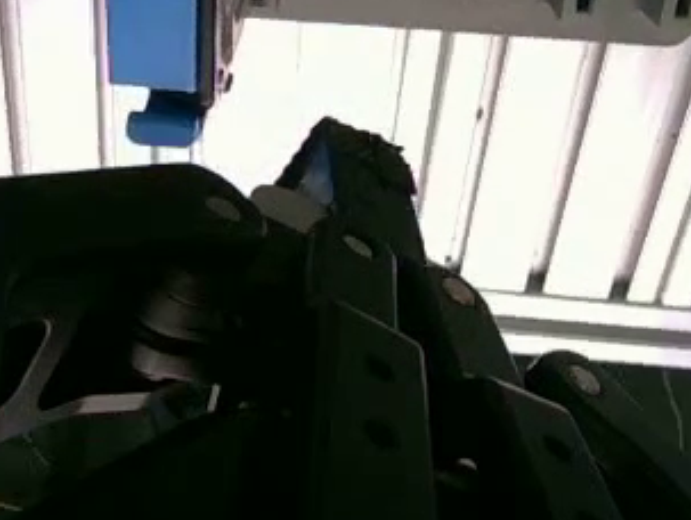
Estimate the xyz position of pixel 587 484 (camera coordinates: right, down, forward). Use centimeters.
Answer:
(2.4, 2.3, 9.3)

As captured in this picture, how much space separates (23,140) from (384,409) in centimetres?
34.6

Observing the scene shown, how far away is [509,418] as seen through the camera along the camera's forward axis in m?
0.098

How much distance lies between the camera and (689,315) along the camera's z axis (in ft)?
1.446

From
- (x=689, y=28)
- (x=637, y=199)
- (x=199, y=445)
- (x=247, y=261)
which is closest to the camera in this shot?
(x=199, y=445)

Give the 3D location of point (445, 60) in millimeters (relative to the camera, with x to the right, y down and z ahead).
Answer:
(41, -82, 373)

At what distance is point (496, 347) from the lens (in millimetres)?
121

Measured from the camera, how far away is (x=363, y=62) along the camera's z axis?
373 millimetres

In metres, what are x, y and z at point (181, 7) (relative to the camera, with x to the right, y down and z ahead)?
(-0.036, -0.056, 0.197)

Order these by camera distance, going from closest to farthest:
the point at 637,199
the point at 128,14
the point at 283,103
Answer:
1. the point at 128,14
2. the point at 283,103
3. the point at 637,199

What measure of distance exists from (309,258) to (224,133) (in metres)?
0.286

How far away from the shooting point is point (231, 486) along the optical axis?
80 millimetres

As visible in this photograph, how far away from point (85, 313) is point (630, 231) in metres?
0.356

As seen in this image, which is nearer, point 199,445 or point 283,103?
point 199,445

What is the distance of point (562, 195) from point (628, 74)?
0.199 feet

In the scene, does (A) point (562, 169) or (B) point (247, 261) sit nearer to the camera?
(B) point (247, 261)

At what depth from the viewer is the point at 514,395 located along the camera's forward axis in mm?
103

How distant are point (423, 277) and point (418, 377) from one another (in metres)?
0.034

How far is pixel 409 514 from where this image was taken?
7.7 centimetres

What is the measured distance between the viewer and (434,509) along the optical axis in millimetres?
79

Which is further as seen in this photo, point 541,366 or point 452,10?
point 452,10

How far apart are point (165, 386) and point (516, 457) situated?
1.66 inches

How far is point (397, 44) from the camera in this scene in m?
0.369
